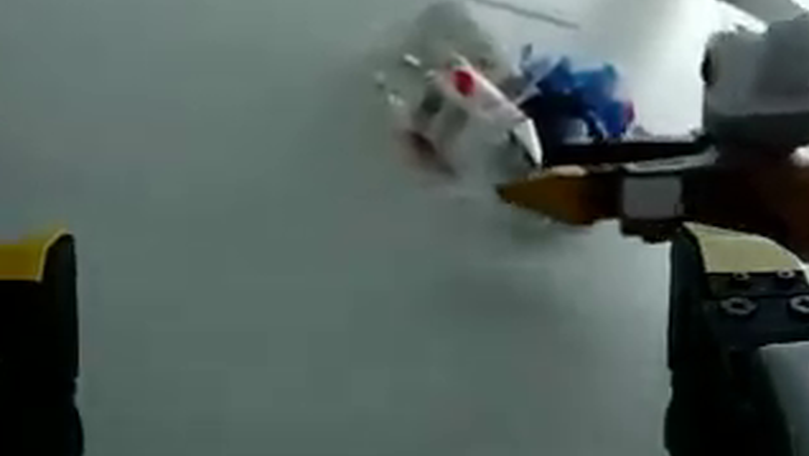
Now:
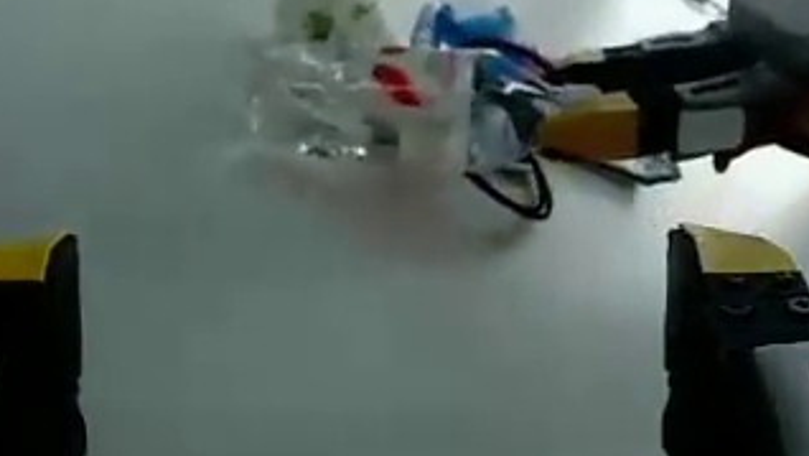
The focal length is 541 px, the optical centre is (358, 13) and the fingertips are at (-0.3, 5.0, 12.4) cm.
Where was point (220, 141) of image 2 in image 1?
[270, 159]
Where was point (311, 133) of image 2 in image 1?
[363, 150]
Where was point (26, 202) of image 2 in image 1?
[85, 202]
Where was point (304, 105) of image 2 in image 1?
[359, 123]
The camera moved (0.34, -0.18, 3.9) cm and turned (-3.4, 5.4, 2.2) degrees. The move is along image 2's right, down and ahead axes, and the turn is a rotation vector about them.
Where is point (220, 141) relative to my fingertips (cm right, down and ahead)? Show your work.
In image 1: (270, 159)
Lens distortion: too large to triangulate
Estimated depth ≈ 27.6 cm
Right of the camera ≈ -7.4 cm
Down from the camera ≈ 6.8 cm
Offset = (right, down, depth) - fingertips = (-7.4, 6.8, 27.6) - (-0.3, 5.0, 12.4) = (-7.1, 1.8, 15.2) cm
Between the fingers? no
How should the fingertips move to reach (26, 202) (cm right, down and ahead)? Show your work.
In image 1: (85, 202)
Lens distortion: too large to triangulate
Estimated depth ≈ 19.2 cm
Right of the camera ≈ -14.4 cm
Down from the camera ≈ 8.2 cm
Offset = (right, down, depth) - fingertips = (-14.4, 8.2, 19.2) - (-0.3, 5.0, 12.4) = (-14.1, 3.2, 6.8) cm
Between the fingers? no
